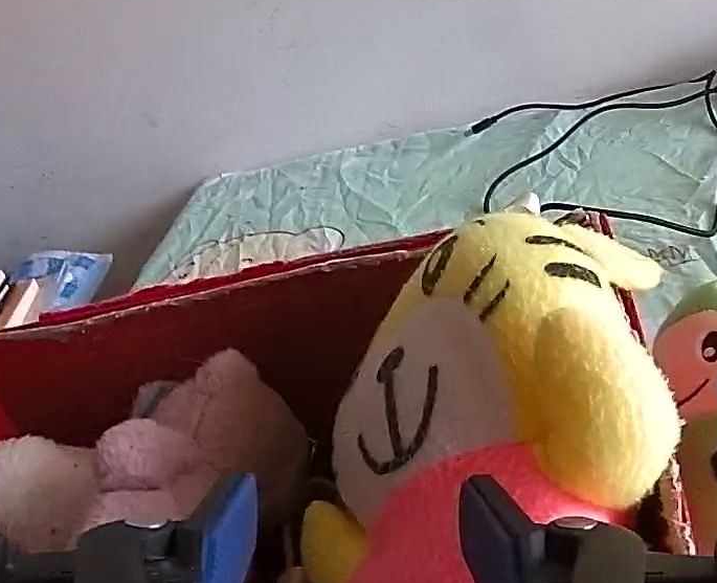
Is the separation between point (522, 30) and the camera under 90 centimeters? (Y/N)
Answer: Y
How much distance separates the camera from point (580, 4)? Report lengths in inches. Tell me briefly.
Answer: The distance between the lens and point (580, 4) is 23.6 inches.
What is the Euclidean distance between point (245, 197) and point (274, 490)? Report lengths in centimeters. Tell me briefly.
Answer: The direct distance between point (245, 197) and point (274, 490) works out to 43.6 centimeters.
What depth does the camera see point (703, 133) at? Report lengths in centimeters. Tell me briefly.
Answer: Point (703, 133) lies at roughly 54.3 centimeters from the camera.
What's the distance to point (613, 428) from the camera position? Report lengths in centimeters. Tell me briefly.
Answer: The distance between the lens and point (613, 428) is 16.3 centimeters.
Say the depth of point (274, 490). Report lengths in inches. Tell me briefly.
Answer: In camera coordinates, point (274, 490) has a depth of 11.1 inches.
